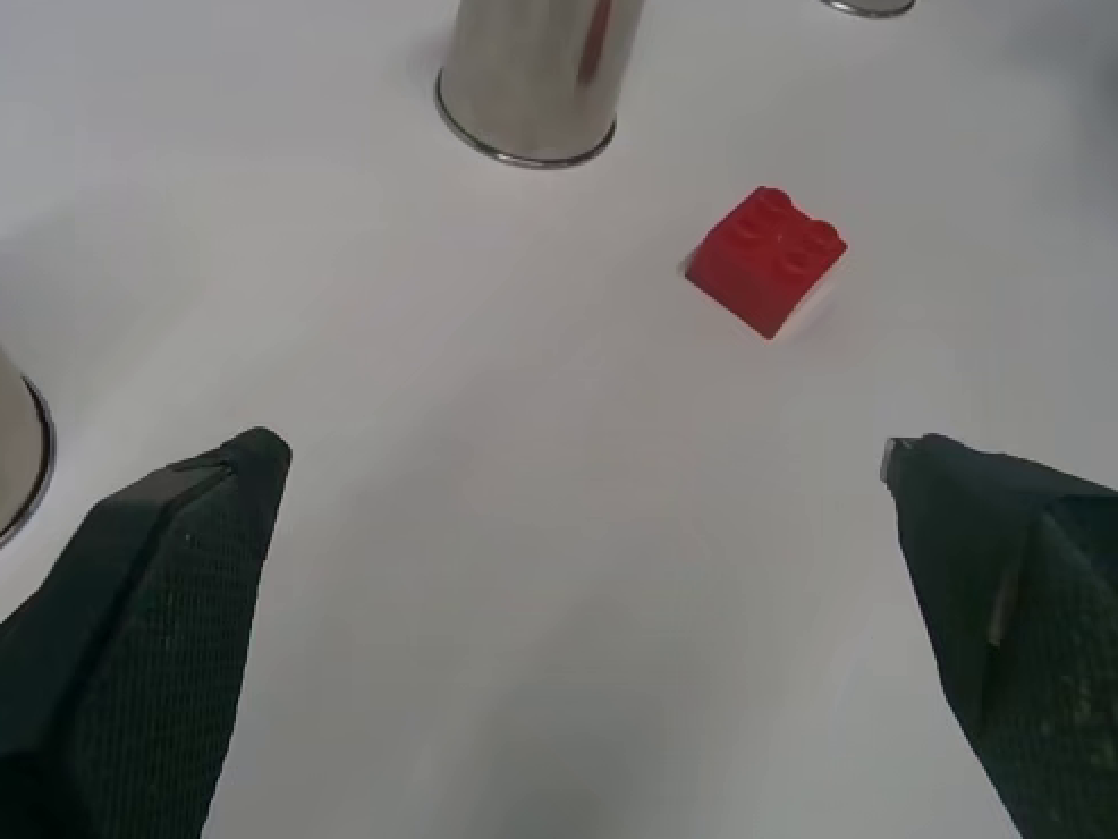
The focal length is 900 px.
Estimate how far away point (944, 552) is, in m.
0.086
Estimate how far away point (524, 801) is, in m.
0.171
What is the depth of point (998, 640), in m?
0.077
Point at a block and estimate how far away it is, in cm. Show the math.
Pixel: (767, 261)
Opposite edges: (724, 303), (802, 214)
Apparent span = sqrt((802 - 724)^2 + (303 - 214)^2) = 118 px
True span: about 3.3 cm
Distance = focal length * true span / apparent span = 900 * 3.3 / 118 = 25.2 cm
